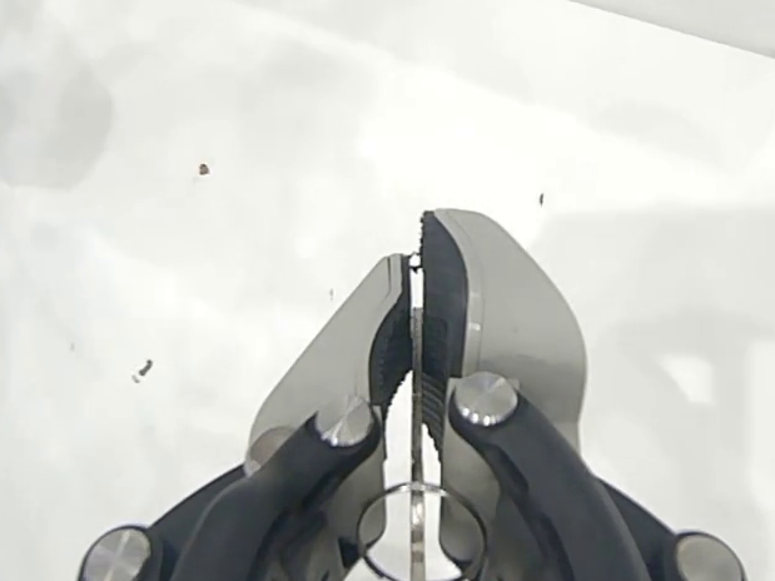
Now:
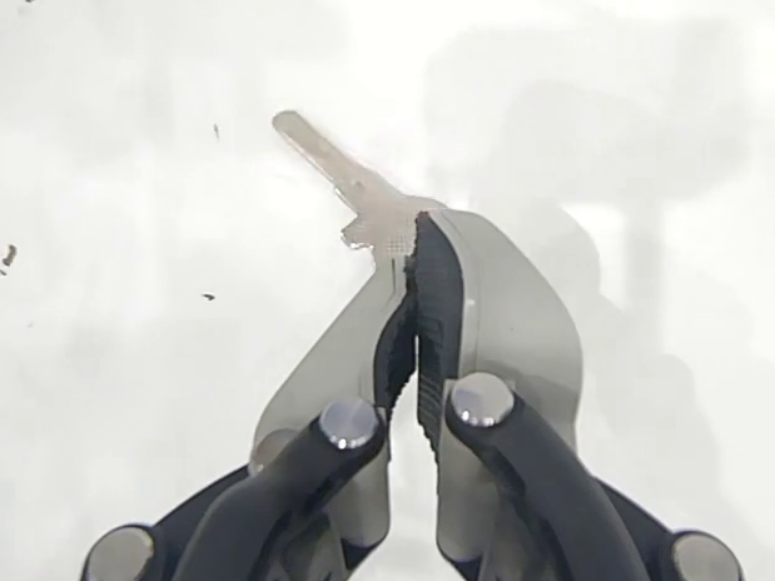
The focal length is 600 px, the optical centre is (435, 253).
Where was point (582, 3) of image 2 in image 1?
[635, 236]
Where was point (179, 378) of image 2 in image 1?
hidden
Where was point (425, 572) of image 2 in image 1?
out of view
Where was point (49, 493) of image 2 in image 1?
hidden
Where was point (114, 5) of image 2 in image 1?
[268, 188]
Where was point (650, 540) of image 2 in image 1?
on the gripper
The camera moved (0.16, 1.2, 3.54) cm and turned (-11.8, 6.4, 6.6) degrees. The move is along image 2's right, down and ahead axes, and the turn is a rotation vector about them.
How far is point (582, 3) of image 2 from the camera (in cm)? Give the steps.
Match in image 1: (635, 236)
Lens distortion: small
Corrected for the turn = (635, 236) rotated by (11.8, -6.4, -6.6) degrees = (557, 93)
Shift in y = 93 - 3 = 90 px
Pixels from centre = 93 - 253 = -160 px
Depth = (focal length * move down - pixels from centre * move ahead) / shift = (600 * 1.2 - (-160) * 3.54) / 90 = (720 - (-566.4)) / 90 = 1286.4 / 90 = 14.3 cm
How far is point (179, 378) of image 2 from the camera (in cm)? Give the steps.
Match in image 1: hidden, so can't triangulate
Estimated depth ~ 18.2 cm
